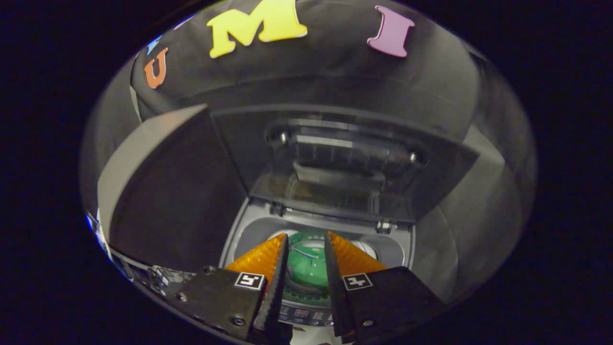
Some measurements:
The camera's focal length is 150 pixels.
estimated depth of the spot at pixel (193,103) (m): 0.522
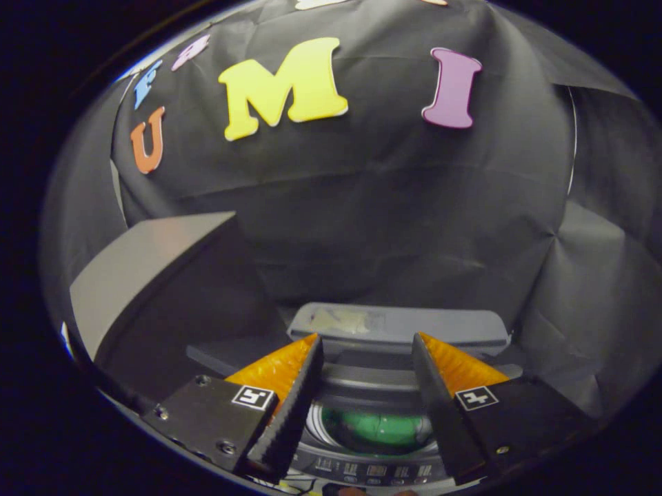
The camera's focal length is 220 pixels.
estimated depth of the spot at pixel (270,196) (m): 0.662
